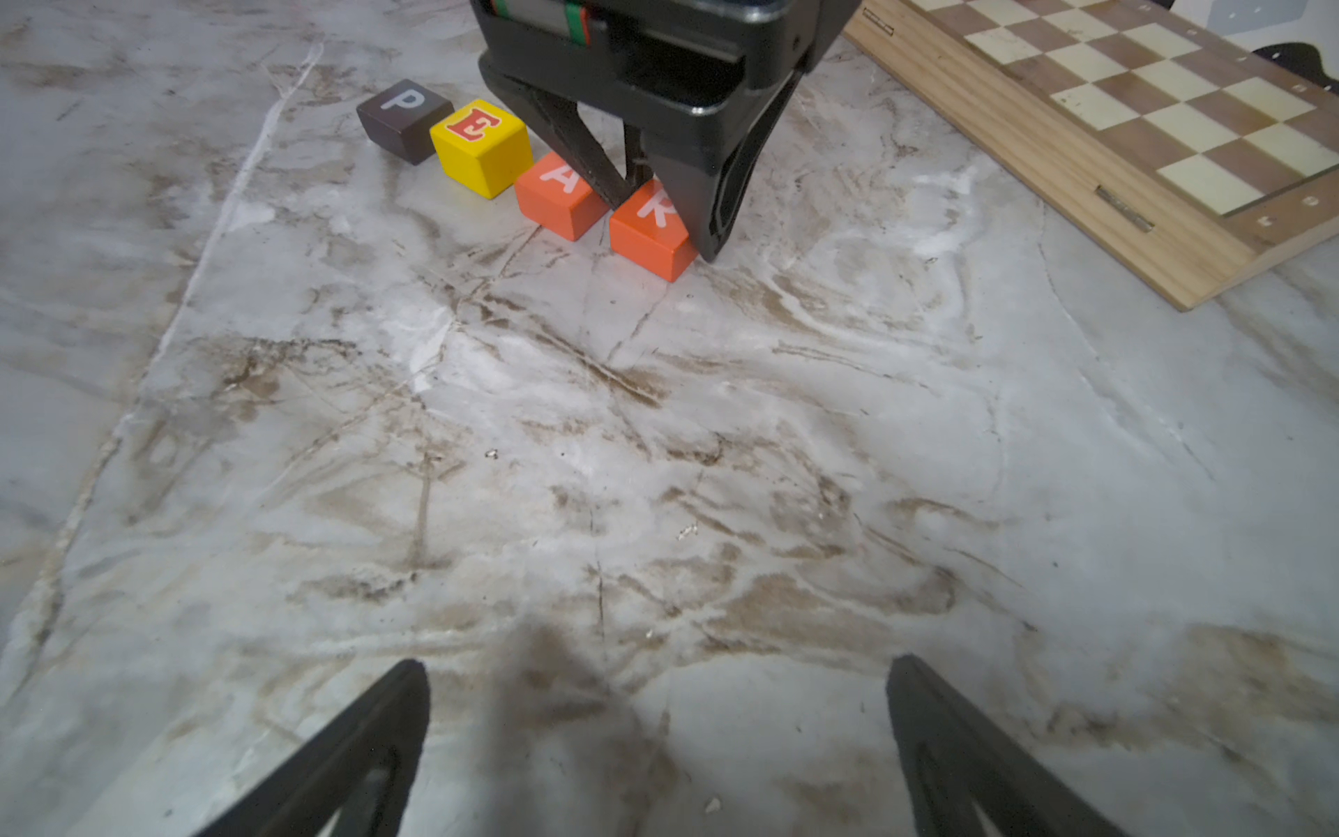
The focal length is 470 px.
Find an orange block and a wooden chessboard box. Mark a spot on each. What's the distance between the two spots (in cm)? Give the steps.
Orange block: pixel (648, 234), depth ≈ 17.5 cm
Wooden chessboard box: pixel (1174, 141), depth ≈ 18.5 cm
Offset in the image plane ≈ 21.0 cm
Depth offset = 18.5 - 17.5 = 1.0 cm
Straight-line distance = √(offset in the image plane² + depth offset²) = √(21.0² + 1.0²) = 21.0 cm
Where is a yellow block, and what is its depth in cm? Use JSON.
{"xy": [481, 137], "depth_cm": 19.3}
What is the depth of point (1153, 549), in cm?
13.8
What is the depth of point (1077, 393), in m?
0.16
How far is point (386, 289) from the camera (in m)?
0.18
